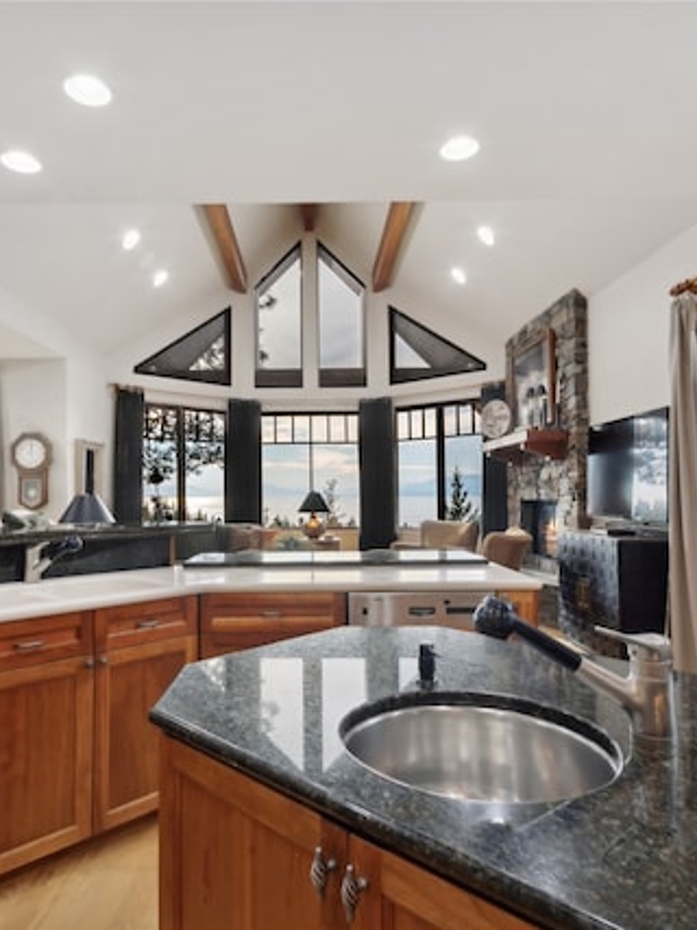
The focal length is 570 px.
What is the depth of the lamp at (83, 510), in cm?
278.5
